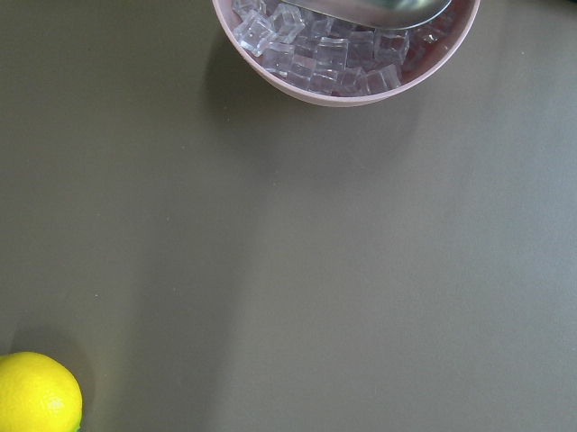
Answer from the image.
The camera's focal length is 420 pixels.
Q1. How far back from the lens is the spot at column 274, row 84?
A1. 12.1 in

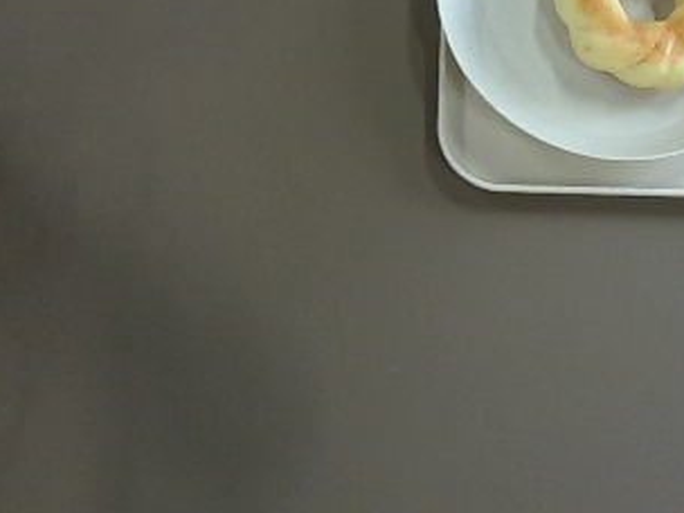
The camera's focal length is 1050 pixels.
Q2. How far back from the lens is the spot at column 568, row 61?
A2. 22.4 in

